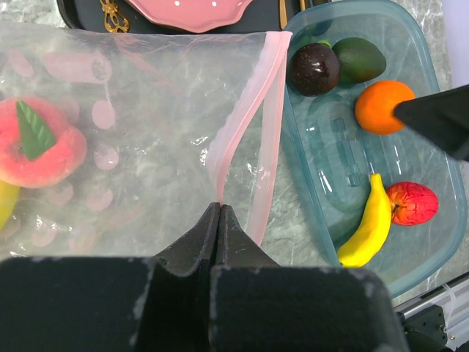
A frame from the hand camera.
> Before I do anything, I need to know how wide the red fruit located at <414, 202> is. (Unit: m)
Close to 0.062 m.
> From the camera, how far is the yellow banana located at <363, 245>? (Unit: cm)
Approximately 37.3 cm.
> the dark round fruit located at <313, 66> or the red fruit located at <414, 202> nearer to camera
It looks like the dark round fruit is nearer.
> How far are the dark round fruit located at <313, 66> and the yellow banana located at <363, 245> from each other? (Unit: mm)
Approximately 236 mm.
